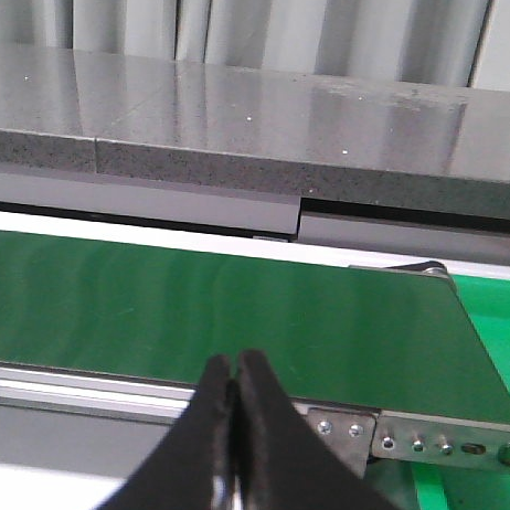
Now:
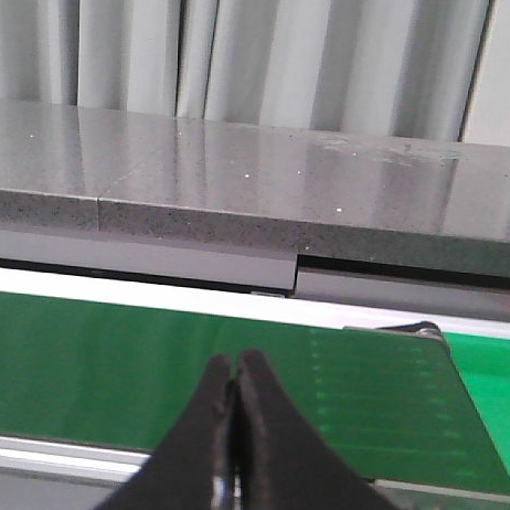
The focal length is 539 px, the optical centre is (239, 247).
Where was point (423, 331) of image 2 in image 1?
[430, 270]
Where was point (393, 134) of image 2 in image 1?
[400, 79]
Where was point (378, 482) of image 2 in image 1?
[383, 412]
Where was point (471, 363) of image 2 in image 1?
[480, 304]
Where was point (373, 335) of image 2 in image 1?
[379, 273]
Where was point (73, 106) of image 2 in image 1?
[69, 49]
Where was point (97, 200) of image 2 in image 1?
[94, 140]
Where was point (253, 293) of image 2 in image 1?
[255, 237]
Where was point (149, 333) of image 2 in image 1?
[150, 270]
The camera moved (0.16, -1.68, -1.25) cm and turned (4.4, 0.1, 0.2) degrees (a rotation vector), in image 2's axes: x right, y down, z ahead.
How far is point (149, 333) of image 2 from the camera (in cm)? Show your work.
Match in image 1: (150, 270)
Lens distortion: small
Without the rotation = (150, 270) rotated by (-4.4, -0.1, -0.2) degrees = (149, 312)
Shift in y = 312 - 333 = -21 px
Pixels from centre = 312 - 247 = 65 px
Depth = (focal length · move down - pixels from centre · move ahead) / shift = (539 · (-1.68) - 65 · (-1.25)) / (-21) = (-905.52 - (-81.25)) / (-21) = -824.27 / (-21) = 39.3 cm
